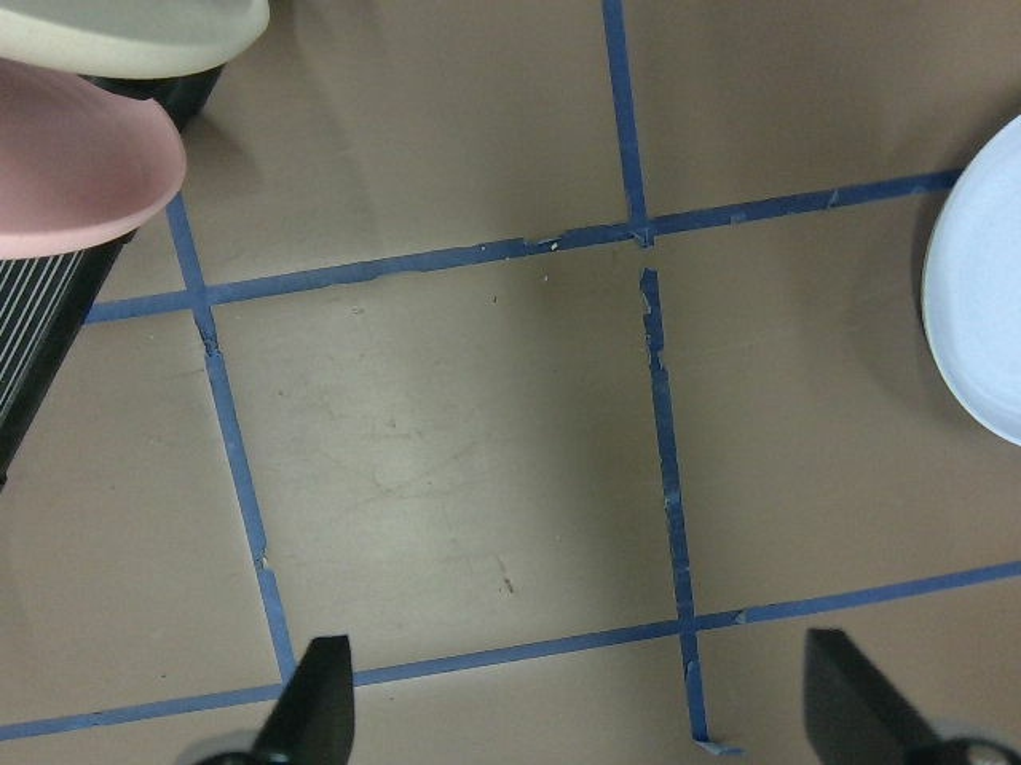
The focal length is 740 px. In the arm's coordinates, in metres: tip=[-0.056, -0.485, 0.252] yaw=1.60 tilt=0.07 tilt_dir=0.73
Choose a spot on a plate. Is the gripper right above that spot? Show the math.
Plate: pixel (973, 258)
Spot straight below the gripper: (518, 411)
Offset right in the image ~ 0.252 m
Offset up in the image ~ 0.079 m
Image right, in the arm's axes = (cos(yaw), sin(yaw)) = (cos(1.60), sin(1.60)) = (-0.029, 1.000)
Image up, in the arm's axes = (-sin(yaw), cos(yaw)) = (-1.000, -0.029)
Move = offset right * image right + offset up * image up = 0.252 * (-0.029, 1.000) + 0.079 * (-1.000, -0.029) = (-0.086, 0.250) m
Target = tip + move = (-0.056, -0.485) + (-0.086, 0.250) = (-0.142, -0.235) m
Length of the move = sqrt((-0.086)**2 + 0.250**2) = 0.264 m
Lined up (within 0.02 m)? 0.264 >= 0.02, so no
